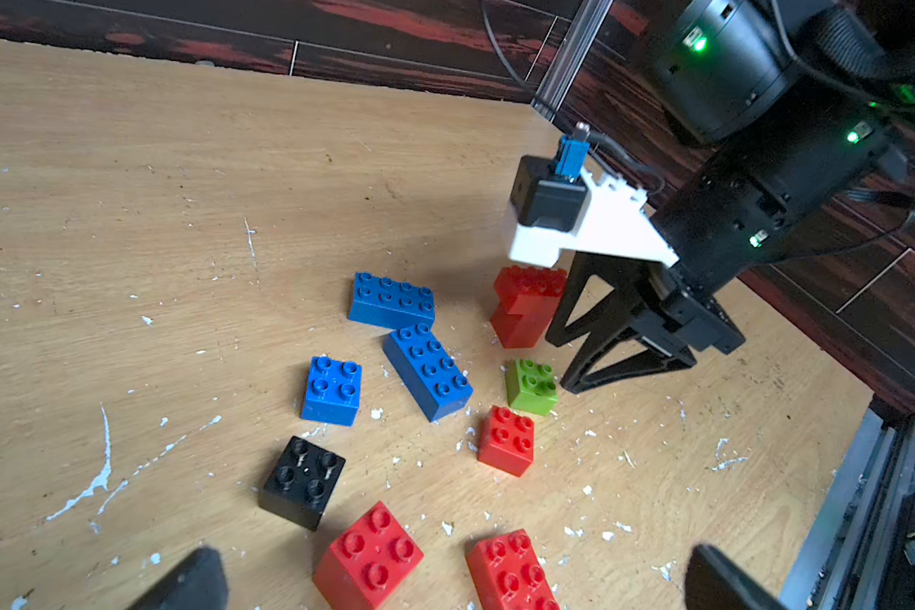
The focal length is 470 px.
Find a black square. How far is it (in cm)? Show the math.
Position in the image: (298, 486)
Edge pixels: (273, 469), (331, 496)
Apparent span = sqrt((331 - 273)^2 + (496 - 469)^2) = 64 px
Real span ≈ 3.1 cm
Depth = focal length * real span / apparent span = 470 * 3.1 / 64 = 22.8 cm
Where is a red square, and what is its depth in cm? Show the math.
Position in the image: (509, 431)
Edge pixels: (497, 467), (519, 415)
Apparent span = sqrt((519 - 497)^2 + (467 - 415)^2) = 56 px
Real span ≈ 3.5 cm
Depth = focal length * real span / apparent span = 470 * 3.5 / 56 = 29.4 cm
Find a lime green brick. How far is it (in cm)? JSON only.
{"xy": [533, 393], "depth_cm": 33.9}
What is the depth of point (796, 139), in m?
0.23
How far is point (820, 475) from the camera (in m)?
0.44
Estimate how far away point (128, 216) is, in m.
0.34
